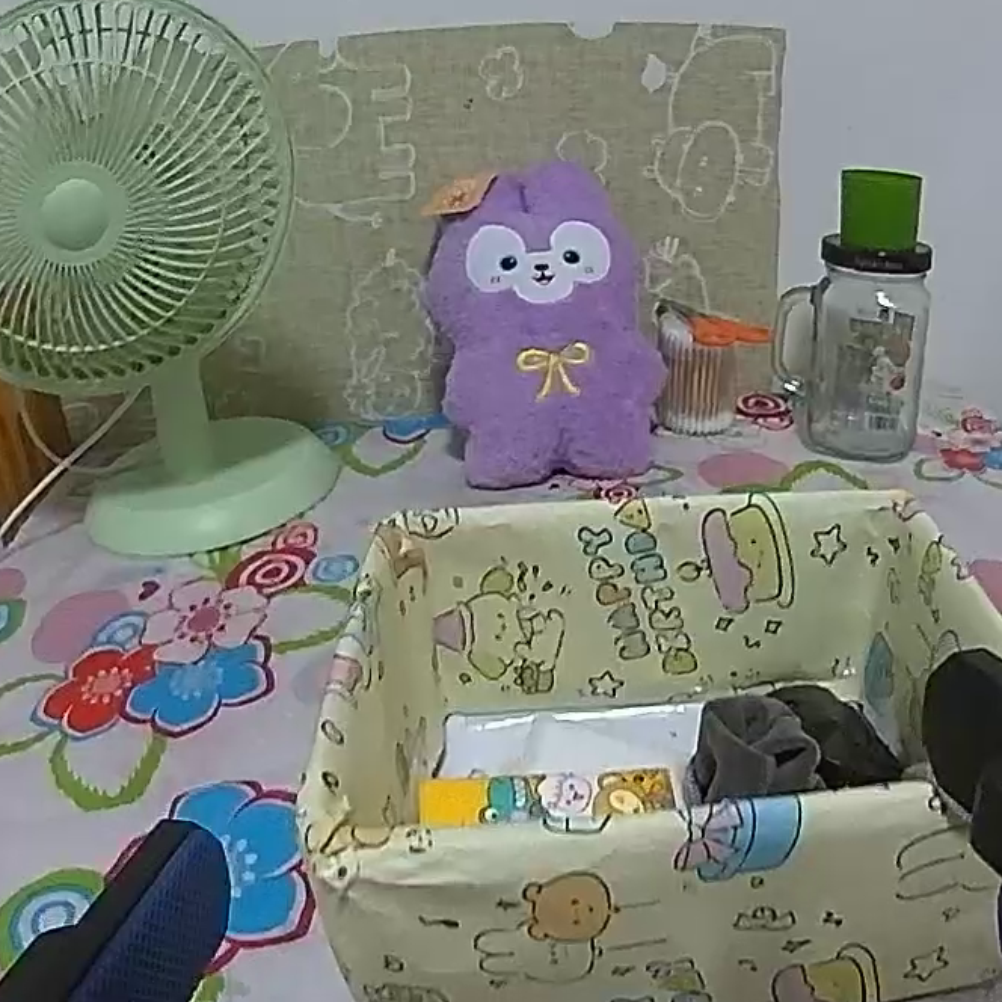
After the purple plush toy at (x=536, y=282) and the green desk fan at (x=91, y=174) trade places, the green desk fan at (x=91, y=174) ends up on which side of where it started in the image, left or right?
Right

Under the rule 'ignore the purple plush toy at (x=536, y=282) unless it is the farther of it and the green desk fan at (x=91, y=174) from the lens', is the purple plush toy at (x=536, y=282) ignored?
No

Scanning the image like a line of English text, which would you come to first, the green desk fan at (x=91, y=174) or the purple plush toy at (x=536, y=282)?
The green desk fan

